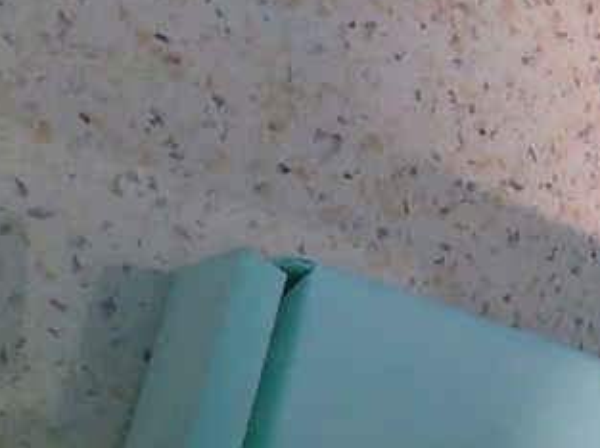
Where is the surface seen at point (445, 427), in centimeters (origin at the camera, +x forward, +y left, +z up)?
(9.8, -2.0, -2.7)

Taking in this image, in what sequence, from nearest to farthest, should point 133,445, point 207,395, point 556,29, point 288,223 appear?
point 207,395
point 133,445
point 288,223
point 556,29

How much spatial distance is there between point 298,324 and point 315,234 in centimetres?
4.8

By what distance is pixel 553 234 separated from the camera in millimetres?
163

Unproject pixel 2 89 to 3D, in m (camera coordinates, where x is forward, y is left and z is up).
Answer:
(0.118, 0.044, 0.020)

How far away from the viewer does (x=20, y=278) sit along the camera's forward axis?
11.6 centimetres

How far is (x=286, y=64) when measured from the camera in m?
0.138

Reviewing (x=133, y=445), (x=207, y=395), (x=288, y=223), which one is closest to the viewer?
(x=207, y=395)

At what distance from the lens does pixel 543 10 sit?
0.168 m

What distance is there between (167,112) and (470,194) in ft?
0.211

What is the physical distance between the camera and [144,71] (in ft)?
0.417

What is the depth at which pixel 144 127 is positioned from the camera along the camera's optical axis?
0.126 meters

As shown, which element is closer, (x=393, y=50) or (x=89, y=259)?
(x=89, y=259)

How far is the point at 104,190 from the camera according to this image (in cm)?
12.3

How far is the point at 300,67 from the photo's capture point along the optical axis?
0.458 feet

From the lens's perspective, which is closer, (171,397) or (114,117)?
(171,397)

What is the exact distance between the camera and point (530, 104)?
0.537 feet

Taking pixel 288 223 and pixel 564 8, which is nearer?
pixel 288 223

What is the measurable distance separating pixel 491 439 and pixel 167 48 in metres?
0.082

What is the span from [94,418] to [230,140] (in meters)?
0.051

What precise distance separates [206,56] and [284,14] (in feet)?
0.059

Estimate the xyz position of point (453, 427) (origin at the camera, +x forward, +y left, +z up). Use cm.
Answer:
(9.9, -2.1, -2.8)

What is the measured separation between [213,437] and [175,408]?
0.041 ft
